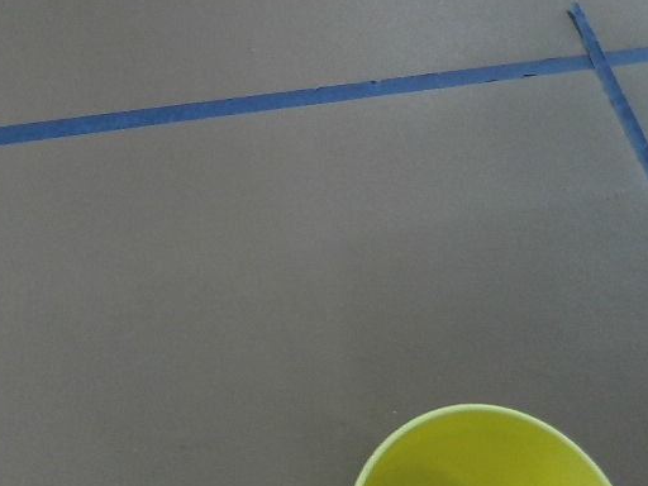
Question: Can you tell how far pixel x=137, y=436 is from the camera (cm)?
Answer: Pixel x=137, y=436 has a depth from the camera of 23.1 cm.

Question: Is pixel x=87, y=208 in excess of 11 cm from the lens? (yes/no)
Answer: Yes

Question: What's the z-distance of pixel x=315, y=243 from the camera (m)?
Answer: Seen from the camera, pixel x=315, y=243 lies at a depth of 0.272 m.

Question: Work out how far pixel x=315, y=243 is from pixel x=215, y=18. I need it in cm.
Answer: A string stretched from pixel x=315, y=243 to pixel x=215, y=18 would measure 13.7 cm.

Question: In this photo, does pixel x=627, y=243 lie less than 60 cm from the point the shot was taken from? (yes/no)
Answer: Yes

